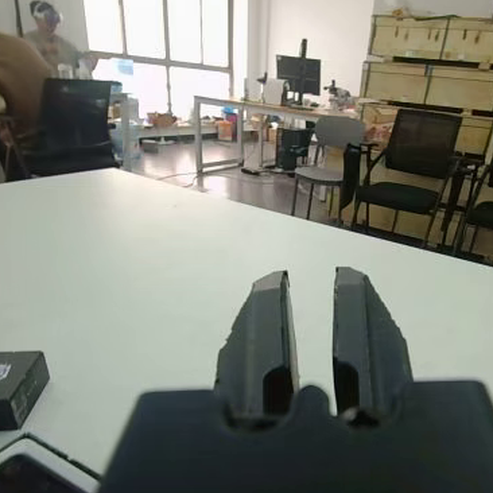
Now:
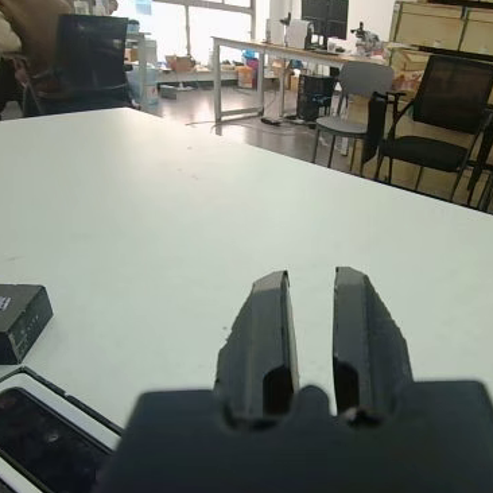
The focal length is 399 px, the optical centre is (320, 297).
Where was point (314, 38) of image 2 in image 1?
[290, 95]
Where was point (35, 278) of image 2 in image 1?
[31, 342]
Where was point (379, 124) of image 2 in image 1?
[354, 172]
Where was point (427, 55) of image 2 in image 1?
[396, 109]
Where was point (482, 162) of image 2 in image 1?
[453, 204]
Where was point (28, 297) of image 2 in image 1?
[28, 363]
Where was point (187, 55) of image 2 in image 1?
[169, 112]
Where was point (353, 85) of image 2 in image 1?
[328, 138]
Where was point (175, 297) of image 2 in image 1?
[168, 354]
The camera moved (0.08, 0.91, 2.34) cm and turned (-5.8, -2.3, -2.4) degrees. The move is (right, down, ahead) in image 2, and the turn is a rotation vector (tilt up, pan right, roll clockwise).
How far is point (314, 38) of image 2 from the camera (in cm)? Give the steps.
Match in image 1: (290, 95)
Lens distortion: small
Corrected for the turn = (290, 95) rotated by (5.8, 2.3, 2.4) degrees = (315, 41)
Shift in y = 41 - 38 = 3 px, too small to triangulate
Depth by eye ~ 361.1 cm
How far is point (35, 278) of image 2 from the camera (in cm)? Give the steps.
Match in image 1: (31, 342)
Lens distortion: small
Corrected for the turn = (31, 342) rotated by (5.8, 2.3, 2.4) degrees = (55, 289)
Shift in x = 55 - 35 = 20 px
Pixels from centre = 55 - 320 = -265 px
Depth = (focal length * move right - pixels from centre * move ahead) / shift = (399 * 0.08 - (-265) * 2.34) / 20 = (31.92 - (-620.1)) / 20 = 652.02 / 20 = 32.6 cm
